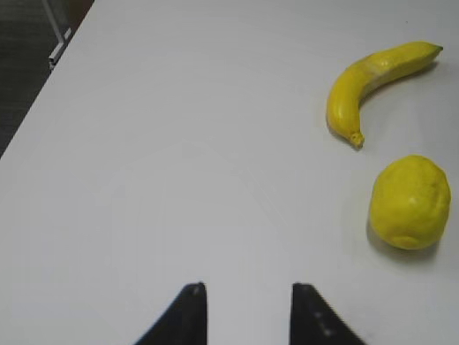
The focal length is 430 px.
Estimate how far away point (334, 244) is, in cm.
40.3
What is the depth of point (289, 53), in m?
0.598
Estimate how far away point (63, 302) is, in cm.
38.3
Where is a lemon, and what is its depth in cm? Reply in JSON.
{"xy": [410, 207], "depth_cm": 35.3}
